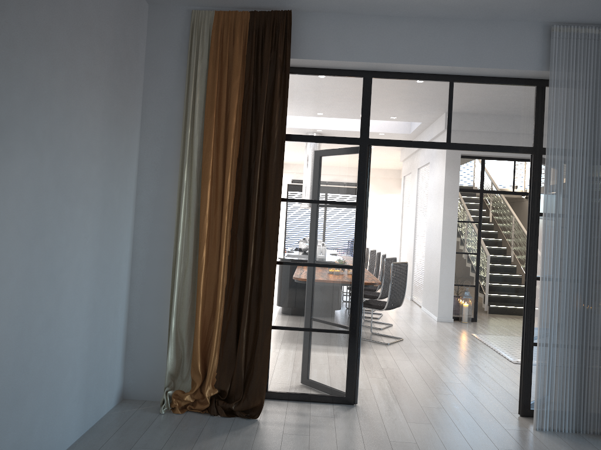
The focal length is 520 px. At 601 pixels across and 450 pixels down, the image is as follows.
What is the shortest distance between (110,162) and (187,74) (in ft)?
3.22

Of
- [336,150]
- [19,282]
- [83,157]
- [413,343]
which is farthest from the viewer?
[413,343]

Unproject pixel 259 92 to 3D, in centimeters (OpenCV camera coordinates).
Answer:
(-31, -90, 396)

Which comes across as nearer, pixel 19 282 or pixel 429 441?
pixel 19 282

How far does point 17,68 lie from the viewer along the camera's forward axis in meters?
2.38

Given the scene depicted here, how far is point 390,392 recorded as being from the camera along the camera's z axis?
4.55 meters

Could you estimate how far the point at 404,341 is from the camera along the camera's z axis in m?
6.67

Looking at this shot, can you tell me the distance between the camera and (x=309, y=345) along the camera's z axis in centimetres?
419

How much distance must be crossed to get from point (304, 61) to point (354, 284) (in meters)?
1.81

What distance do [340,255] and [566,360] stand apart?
184 cm

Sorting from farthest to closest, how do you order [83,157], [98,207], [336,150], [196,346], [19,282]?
[336,150], [196,346], [98,207], [83,157], [19,282]

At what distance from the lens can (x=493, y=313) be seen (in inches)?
370

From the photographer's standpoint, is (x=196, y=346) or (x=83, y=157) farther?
(x=196, y=346)

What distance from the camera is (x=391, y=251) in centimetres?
1665

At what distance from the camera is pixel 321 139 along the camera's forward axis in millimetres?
4222

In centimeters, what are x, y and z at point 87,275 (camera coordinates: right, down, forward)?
(-133, 40, 325)

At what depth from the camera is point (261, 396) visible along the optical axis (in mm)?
3734

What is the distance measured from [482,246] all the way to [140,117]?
762 cm

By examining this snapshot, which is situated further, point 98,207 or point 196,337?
point 196,337

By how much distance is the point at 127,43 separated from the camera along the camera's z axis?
3.69m

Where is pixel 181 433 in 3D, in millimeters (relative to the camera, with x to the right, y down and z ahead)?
(-781, 1465, 3419)

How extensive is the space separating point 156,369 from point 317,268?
148cm

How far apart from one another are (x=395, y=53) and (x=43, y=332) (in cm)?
307
